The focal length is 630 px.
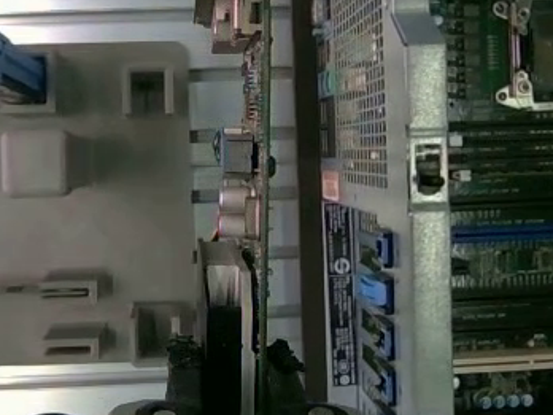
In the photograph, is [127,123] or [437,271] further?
[127,123]

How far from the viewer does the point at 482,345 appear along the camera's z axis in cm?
42.8

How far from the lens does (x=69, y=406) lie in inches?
16.13

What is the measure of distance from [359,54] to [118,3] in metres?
0.17

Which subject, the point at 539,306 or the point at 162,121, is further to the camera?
the point at 539,306

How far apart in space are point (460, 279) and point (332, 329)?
89mm

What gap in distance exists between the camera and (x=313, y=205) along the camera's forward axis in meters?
0.41

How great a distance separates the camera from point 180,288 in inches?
16.20

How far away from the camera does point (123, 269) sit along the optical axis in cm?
40.4

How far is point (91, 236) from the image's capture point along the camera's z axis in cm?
39.9

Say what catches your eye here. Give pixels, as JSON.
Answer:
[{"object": "card", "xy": [247, 264]}]

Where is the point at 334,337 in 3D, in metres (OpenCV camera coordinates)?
(0.037, 0.084, 0.417)

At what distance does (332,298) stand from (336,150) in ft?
0.33

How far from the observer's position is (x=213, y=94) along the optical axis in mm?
410

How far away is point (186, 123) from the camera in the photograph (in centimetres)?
40.4

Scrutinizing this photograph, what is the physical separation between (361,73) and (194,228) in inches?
6.33

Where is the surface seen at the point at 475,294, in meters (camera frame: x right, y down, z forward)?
(0.128, 0.056, 0.425)

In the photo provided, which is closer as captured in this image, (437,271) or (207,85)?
(437,271)
